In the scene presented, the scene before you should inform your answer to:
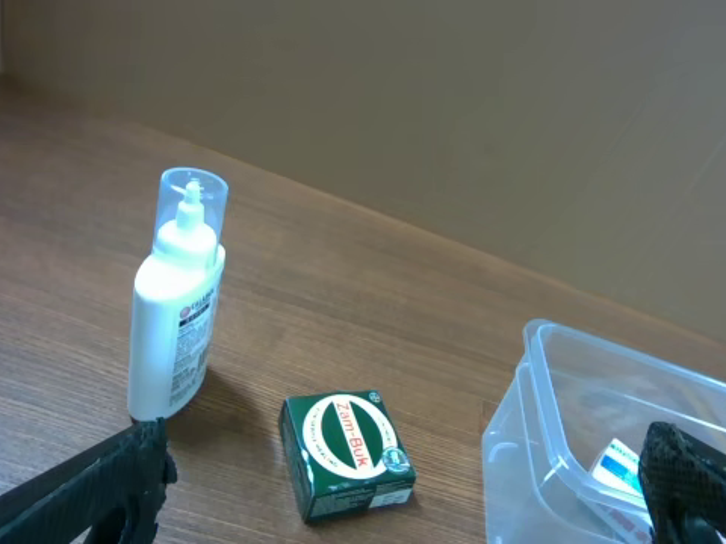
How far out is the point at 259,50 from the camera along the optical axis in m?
0.565

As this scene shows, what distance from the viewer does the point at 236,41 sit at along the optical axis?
22.23 inches

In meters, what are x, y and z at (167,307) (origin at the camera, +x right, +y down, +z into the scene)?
(-0.090, 0.017, 0.237)

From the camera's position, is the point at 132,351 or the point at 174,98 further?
the point at 174,98

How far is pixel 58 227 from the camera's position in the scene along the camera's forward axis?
41.0 cm

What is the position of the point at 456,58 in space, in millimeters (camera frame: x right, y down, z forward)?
(102, -232, 525)

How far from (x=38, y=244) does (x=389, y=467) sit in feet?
1.009

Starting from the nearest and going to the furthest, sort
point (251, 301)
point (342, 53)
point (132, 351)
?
point (132, 351), point (251, 301), point (342, 53)

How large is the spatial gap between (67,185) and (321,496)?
0.379 metres

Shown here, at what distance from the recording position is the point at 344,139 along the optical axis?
0.593 m

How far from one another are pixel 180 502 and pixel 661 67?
573 millimetres

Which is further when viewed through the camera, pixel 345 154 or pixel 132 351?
pixel 345 154

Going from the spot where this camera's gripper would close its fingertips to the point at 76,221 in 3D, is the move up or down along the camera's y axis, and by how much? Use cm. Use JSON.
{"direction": "up", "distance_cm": 7.5}

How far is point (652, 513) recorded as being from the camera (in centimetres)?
8.7

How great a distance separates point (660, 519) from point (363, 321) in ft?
1.124

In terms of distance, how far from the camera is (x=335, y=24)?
535mm

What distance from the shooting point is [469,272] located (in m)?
0.565

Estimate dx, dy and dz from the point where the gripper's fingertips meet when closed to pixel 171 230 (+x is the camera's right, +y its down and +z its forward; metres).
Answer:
(-0.095, -0.053, 0.139)

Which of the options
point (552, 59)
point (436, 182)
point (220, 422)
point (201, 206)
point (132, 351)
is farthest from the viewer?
point (436, 182)

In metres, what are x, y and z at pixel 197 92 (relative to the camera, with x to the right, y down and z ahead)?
(-0.195, -0.213, 0.602)

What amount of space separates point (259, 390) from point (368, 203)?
351 millimetres

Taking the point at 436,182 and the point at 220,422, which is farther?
the point at 436,182

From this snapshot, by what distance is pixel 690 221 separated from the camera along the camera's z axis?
554 millimetres

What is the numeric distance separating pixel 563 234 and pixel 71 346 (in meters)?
0.519

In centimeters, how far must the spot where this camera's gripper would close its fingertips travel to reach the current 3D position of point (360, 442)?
19.1

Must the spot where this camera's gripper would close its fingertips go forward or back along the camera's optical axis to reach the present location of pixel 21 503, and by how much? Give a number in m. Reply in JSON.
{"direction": "back", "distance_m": 0.028}

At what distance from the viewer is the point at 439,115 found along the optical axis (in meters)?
0.557
